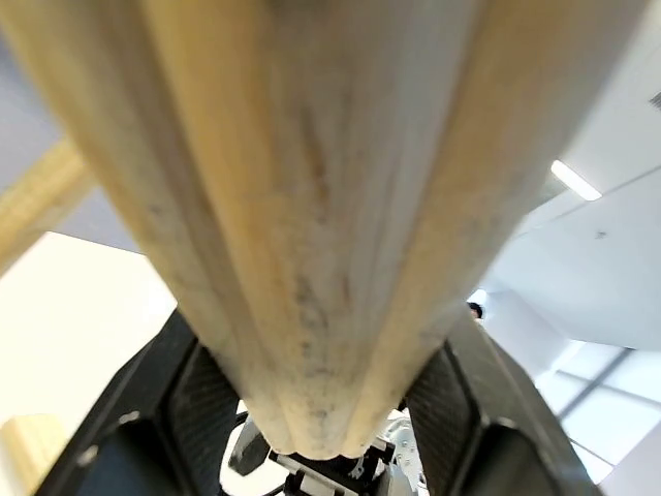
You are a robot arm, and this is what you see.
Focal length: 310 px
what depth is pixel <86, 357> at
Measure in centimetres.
38.2 centimetres

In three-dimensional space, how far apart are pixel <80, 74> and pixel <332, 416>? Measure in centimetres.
7.7 centimetres

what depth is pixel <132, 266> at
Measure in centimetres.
62.4 centimetres

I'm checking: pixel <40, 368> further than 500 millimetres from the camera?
no

